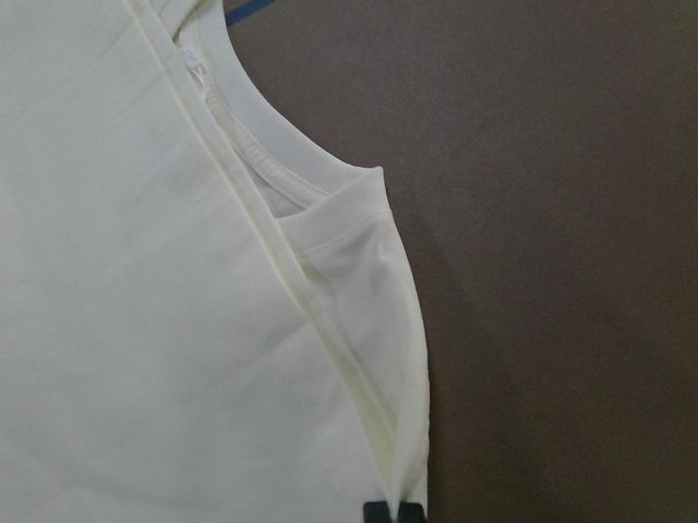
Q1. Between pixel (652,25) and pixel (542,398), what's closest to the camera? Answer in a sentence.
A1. Between pixel (652,25) and pixel (542,398), the one that comes first in depth is pixel (542,398).

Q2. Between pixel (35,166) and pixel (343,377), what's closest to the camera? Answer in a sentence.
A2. Between pixel (35,166) and pixel (343,377), the one that comes first in depth is pixel (343,377).

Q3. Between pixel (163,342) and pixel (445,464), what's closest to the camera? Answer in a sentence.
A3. Between pixel (163,342) and pixel (445,464), the one that comes first in depth is pixel (445,464).

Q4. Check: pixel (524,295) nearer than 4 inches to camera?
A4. no

